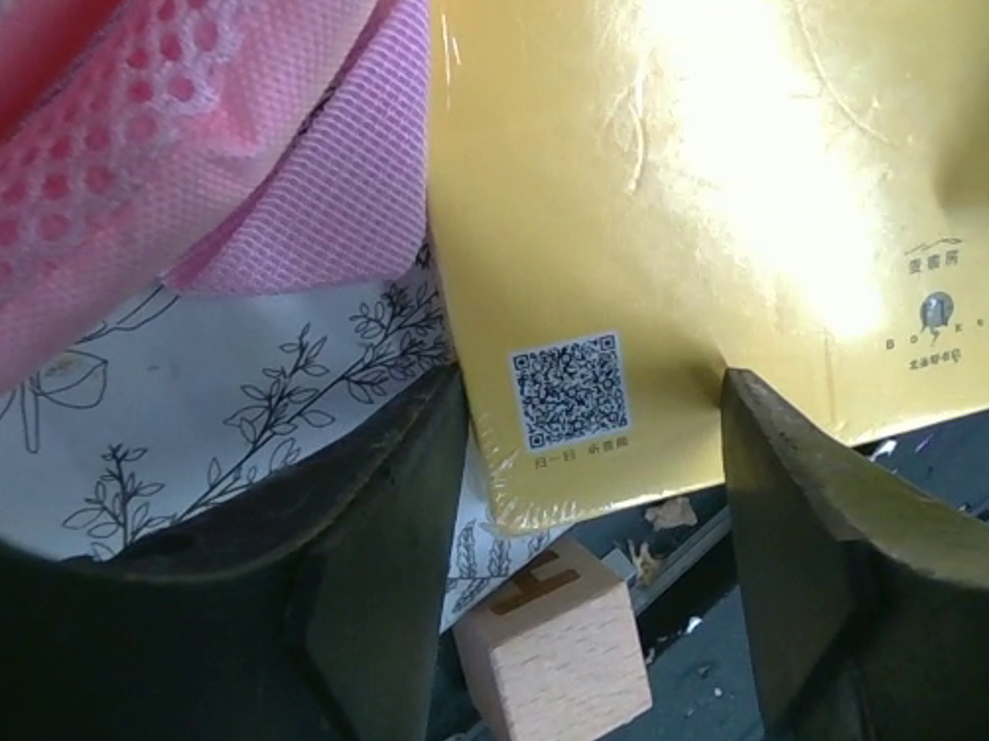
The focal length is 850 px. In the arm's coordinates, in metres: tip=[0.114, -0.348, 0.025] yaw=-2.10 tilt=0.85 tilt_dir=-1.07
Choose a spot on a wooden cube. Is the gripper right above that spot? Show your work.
Wooden cube: at (556, 655)
Where the gripper would land: (596, 387)
Error right in the picture ≈ -0.005 m
Error up in the picture ≈ -0.053 m
Picture right, in the arm's axes = (cos(yaw), sin(yaw)) = (cos(-2.10), sin(-2.10)) = (-0.505, -0.863)
Picture up, in the arm's axes = (-sin(yaw), cos(yaw)) = (0.863, -0.505)
Move = error right × picture right + error up × picture up = -0.005 × (-0.505, -0.863) + (-0.053) × (0.863, -0.505) = (-0.043, 0.031) m
New position = tip + move = (0.114, -0.348) + (-0.043, 0.031) = (0.071, -0.317) m
Distance to move = √((-0.043)² + 0.031²) = 0.053 m
Lined up (within 0.02 m)? 0.053 ≥ 0.02, so no
